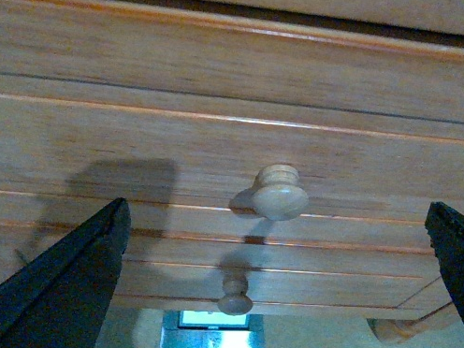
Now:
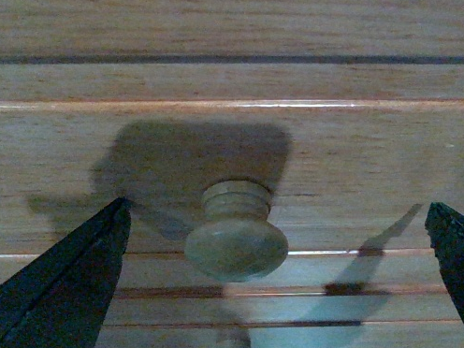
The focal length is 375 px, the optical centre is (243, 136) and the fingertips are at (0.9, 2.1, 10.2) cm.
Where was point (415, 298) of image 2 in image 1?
[366, 254]
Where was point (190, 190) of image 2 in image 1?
[254, 167]
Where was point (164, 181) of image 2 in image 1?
[241, 161]
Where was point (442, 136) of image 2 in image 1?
[395, 151]
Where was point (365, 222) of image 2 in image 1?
[347, 197]
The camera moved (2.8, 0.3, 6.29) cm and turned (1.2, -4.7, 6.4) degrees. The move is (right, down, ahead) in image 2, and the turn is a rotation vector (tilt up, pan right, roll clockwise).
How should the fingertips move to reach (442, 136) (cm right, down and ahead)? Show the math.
In image 1: (395, 151)
Lens distortion: small
Without the rotation = (395, 151) rotated by (-1.2, 4.7, -6.4) degrees = (433, 140)
Disparity in x = 433 − 442 = -9 px, too small to triangulate
Depth by eye ≈ 8.3 cm
Right of the camera = (x − centre x) × depth ÷ focal length = (442 − 243) × 8.3 ÷ 375 = 4.4 cm
Down from the camera = (y − centre y) × depth ÷ focal length = (136 − 136) × 8.3 ÷ 375 = 0.0 cm
From the fingertips = (right, down, depth) − fingertips = (4.4, 0.0, 8.3) − (0.9, 2.1, 10.2) = (3.5, -2.1, -1.9) cm
Would the fingertips close on that exact spot? no
